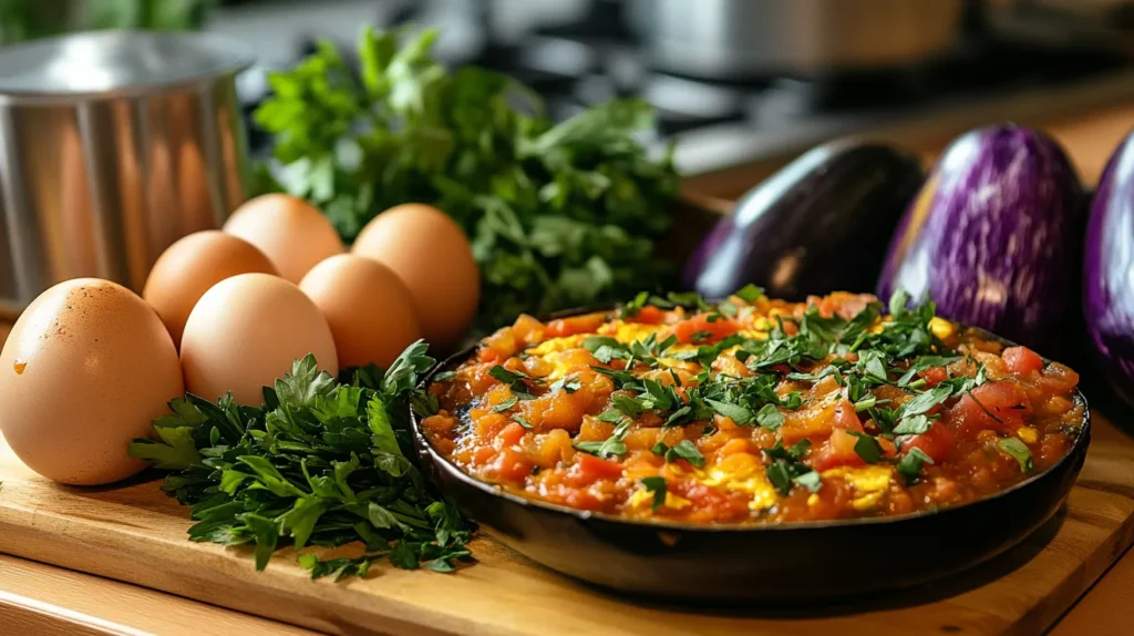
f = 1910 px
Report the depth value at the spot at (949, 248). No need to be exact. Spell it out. seventy-three centimetres
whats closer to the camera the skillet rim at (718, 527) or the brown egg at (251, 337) the skillet rim
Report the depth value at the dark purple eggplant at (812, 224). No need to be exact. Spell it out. seventy-nine centimetres
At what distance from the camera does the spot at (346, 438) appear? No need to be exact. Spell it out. sixty-two centimetres
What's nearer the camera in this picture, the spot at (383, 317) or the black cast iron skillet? the black cast iron skillet
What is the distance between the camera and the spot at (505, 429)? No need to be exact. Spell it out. sixty centimetres
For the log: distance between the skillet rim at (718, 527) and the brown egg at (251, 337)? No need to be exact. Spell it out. nineteen centimetres
